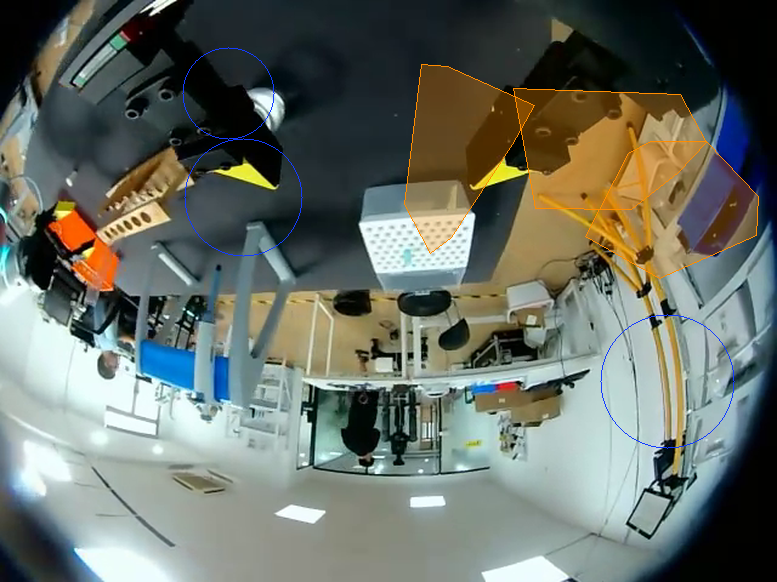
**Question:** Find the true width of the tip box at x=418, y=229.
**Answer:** around 0.130m

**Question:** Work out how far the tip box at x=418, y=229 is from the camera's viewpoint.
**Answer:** around 0.284m

